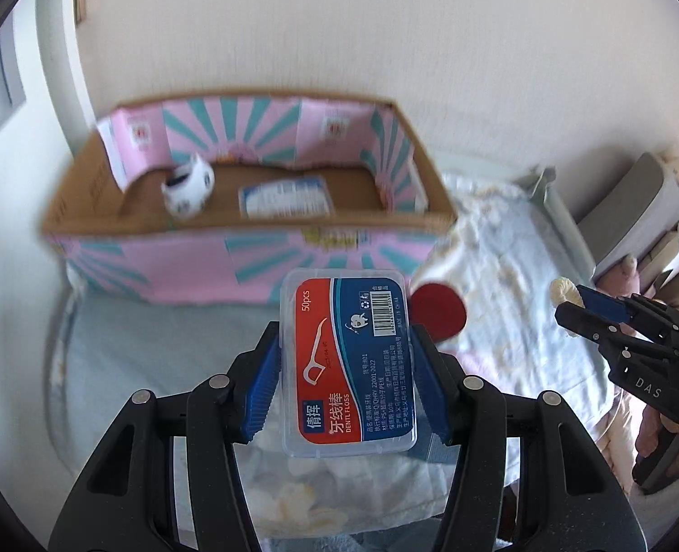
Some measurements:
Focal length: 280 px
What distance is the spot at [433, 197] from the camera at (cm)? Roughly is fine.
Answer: 20 cm
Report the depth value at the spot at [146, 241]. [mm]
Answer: 157 mm
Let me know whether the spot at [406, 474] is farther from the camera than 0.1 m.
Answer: Yes
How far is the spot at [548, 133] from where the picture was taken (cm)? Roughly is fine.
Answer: 32 cm
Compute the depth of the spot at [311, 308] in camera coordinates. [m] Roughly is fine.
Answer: 0.12 m
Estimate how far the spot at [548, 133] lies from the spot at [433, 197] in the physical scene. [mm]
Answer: 346 mm
